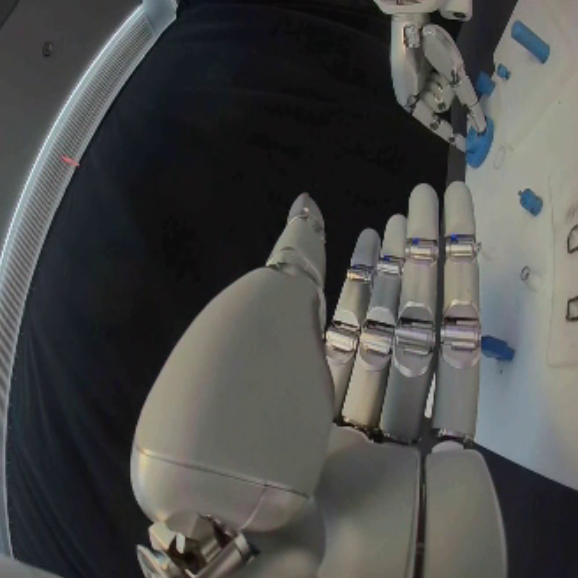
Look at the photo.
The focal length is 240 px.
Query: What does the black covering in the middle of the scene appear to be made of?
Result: Fabric
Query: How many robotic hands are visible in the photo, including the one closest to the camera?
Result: Two
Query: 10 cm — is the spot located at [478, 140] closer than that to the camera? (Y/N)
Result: N.
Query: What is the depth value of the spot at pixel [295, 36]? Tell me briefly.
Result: 75.4 cm, roughly.
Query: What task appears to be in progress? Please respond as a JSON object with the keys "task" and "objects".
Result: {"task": "handling small parts on a table", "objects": "blue parts"}
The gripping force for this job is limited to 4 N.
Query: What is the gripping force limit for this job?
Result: 4 N
